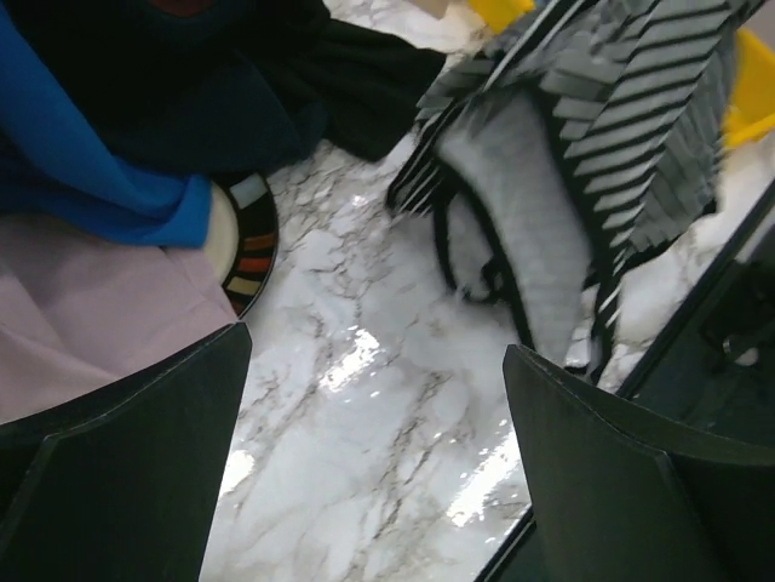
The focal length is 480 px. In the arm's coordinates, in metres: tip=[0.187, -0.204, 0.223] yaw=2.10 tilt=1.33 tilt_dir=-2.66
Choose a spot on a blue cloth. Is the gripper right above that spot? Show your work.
Blue cloth: at (61, 172)
Spot straight below the gripper: (329, 452)
Offset right in the image ≈ -0.177 m
Offset up in the image ≈ 0.145 m
Image right, in the arm's axes = (cos(yaw), sin(yaw)) = (cos(2.10), sin(2.10)) = (-0.505, 0.863)
Image up, in the arm's axes = (-sin(yaw), cos(yaw)) = (-0.863, -0.505)
Move = offset right × image right + offset up × image up = -0.177 × (-0.505, 0.863) + 0.145 × (-0.863, -0.505) = (-0.036, -0.226) m
New position = tip + move = (0.187, -0.204) + (-0.036, -0.226) = (0.151, -0.430) m
Distance to move = √((-0.036)² + (-0.226)²) = 0.229 m
Lined up (within 0.02 m)? 0.229 ≥ 0.02, so no
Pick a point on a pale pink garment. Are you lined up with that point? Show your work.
Pale pink garment: at (95, 309)
Spot straight below the gripper: (329, 452)
Offset right in the image ≈ -0.170 m
Offset up in the image ≈ 0.089 m
Image right, in the arm's axes = (cos(yaw), sin(yaw)) = (cos(2.10), sin(2.10)) = (-0.505, 0.863)
Image up, in the arm's axes = (-sin(yaw), cos(yaw)) = (-0.863, -0.505)
Move = offset right × image right + offset up × image up = -0.170 × (-0.505, 0.863) + 0.089 × (-0.863, -0.505) = (0.009, -0.192) m
New position = tip + move = (0.187, -0.204) + (0.009, -0.192) = (0.196, -0.396) m
Distance to move = √(0.009² + (-0.192)²) = 0.192 m
Lined up (within 0.02 m)? 0.192 ≥ 0.02, so no
